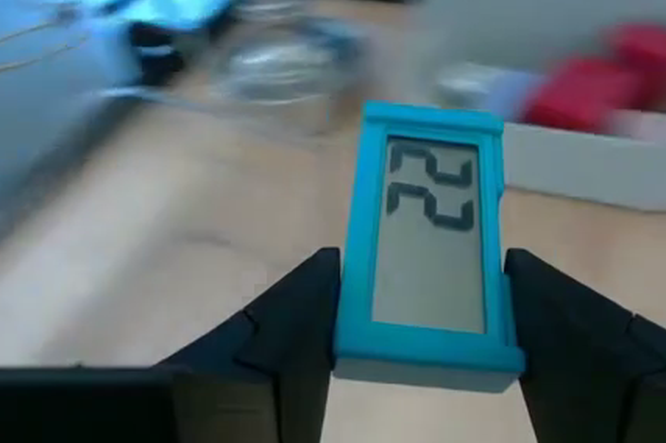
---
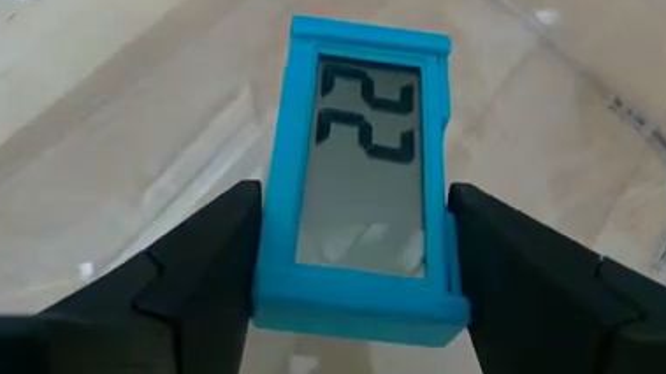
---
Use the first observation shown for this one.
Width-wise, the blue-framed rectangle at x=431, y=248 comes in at 31 millimetres.
